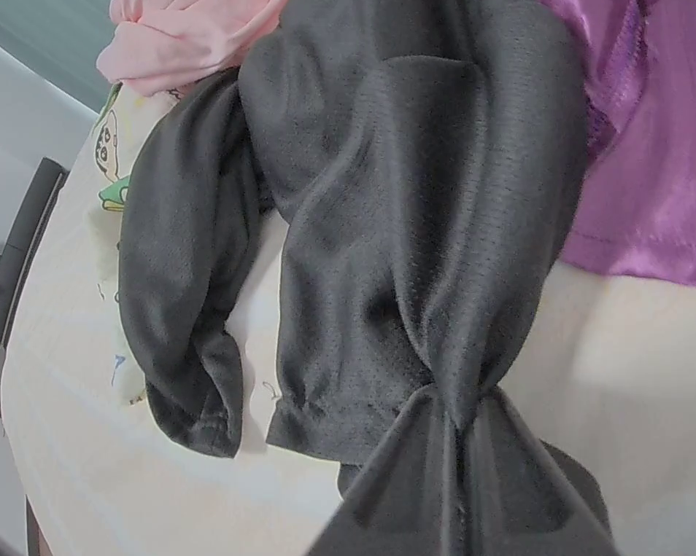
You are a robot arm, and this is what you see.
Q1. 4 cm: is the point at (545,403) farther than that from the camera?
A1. Yes

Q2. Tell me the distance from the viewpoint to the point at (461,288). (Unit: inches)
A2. 3.4 in

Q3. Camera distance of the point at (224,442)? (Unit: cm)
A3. 15.5 cm

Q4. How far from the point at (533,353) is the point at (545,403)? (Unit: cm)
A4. 1.3 cm

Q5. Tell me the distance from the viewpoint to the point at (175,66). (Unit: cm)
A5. 17.6 cm

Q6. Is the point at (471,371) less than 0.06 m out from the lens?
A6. No

